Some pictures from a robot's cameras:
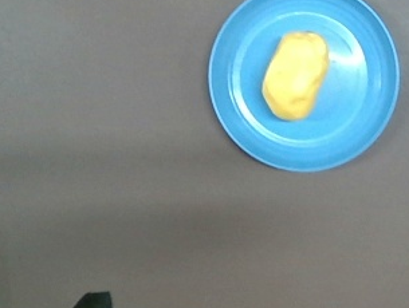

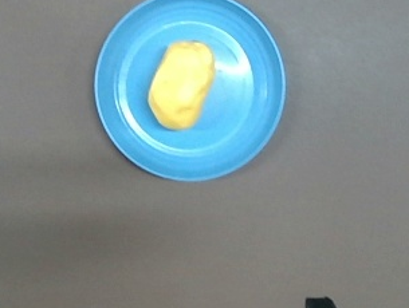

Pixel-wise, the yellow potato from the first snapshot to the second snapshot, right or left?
left
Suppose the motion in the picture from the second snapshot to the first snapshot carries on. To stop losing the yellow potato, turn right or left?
right
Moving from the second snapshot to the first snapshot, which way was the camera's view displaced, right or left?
left
